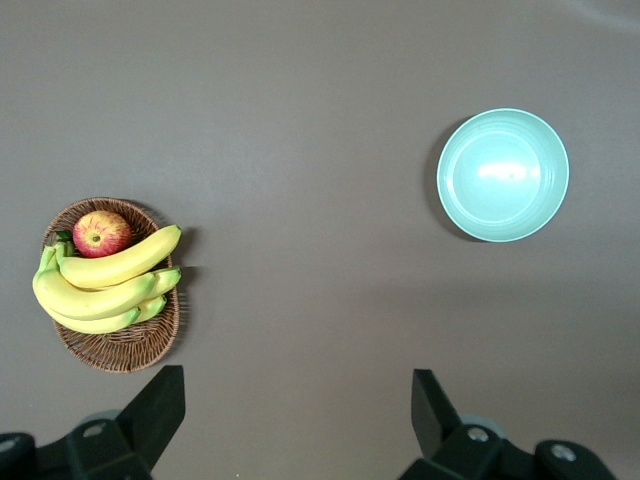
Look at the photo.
sensor-to-spot at pixel (328, 447) distance	65.5 centimeters
distance camera to the spot at pixel (483, 313)	62.5 centimeters
distance from camera to the plate at (502, 175)	59.7 centimeters
distance from the plate at (502, 175) to the spot at pixel (328, 447)	52.9 centimeters
the spot at pixel (371, 393) camera range	64.2 centimeters
